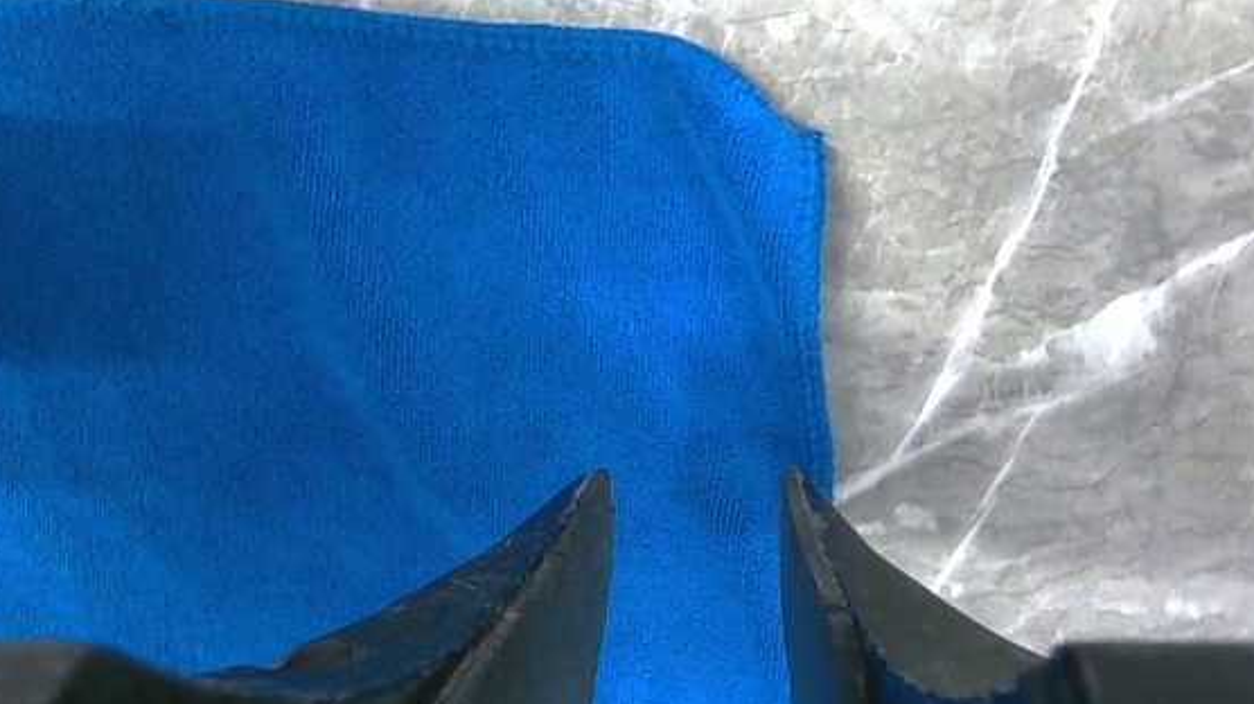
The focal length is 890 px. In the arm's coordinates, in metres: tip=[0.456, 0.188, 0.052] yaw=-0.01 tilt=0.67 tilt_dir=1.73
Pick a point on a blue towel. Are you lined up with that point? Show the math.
Blue towel: at (341, 278)
Going straight down, the gripper lands at: (721, 440)
Offset right in the picture: about -0.079 m
Offset up in the picture: about 0.033 m
Picture right, in the arm's axes = (cos(yaw), sin(yaw)) = (cos(-0.01), sin(-0.01)) = (1.000, -0.010)
Picture up, in the arm's axes = (-sin(yaw), cos(yaw)) = (0.010, 1.000)
Move = offset right * picture right + offset up * picture up = -0.079 * (1.000, -0.010) + 0.033 * (0.010, 1.000) = (-0.079, 0.034) m
Target = tip + move = (0.456, 0.188) + (-0.079, 0.034) = (0.377, 0.222) m
Length of the move = sqrt((-0.079)^2 + 0.034^2) = 0.086 m
Lined up (within 0.02 m)? 0.086 >= 0.02, so no
